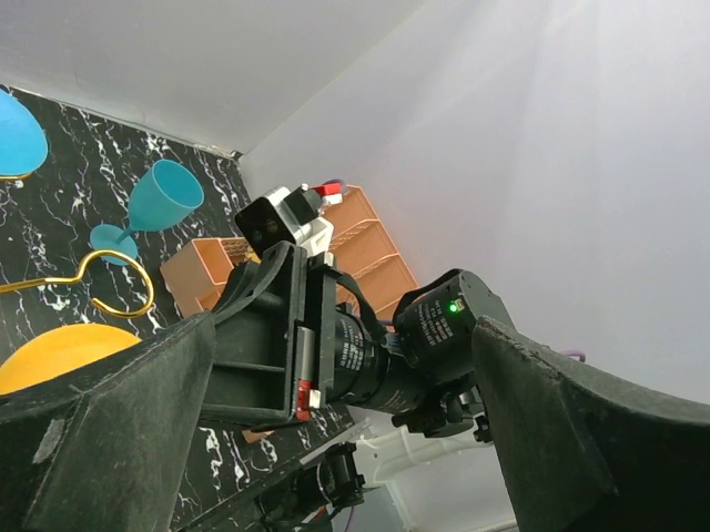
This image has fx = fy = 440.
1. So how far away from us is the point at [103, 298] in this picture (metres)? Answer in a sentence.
Along the camera's viewing axis, the point at [103, 298] is 0.608 m out.
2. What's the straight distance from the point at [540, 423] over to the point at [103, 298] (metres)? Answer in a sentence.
The segment joining the point at [540, 423] and the point at [103, 298] has a length of 0.642 m.
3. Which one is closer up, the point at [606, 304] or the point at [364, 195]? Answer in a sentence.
Between the point at [606, 304] and the point at [364, 195], the one closer to the camera is the point at [606, 304].
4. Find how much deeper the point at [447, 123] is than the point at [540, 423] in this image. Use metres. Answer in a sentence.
The point at [447, 123] sits deeper in the scene than the point at [540, 423], by 0.789 m.
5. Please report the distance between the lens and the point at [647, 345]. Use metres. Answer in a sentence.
The z-distance from the camera to the point at [647, 345] is 0.713 m.
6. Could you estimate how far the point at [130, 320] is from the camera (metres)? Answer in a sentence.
The estimated depth of the point at [130, 320] from the camera is 0.623 m.
